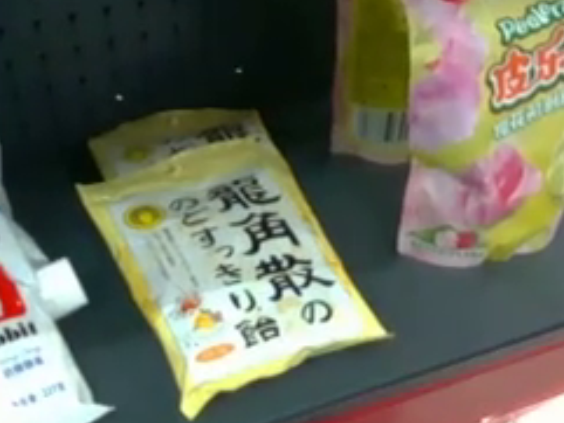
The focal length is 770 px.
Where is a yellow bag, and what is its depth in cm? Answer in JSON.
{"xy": [249, 300], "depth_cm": 44.8}
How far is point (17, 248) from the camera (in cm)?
45.1
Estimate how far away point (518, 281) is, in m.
0.495
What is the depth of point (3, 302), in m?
0.420
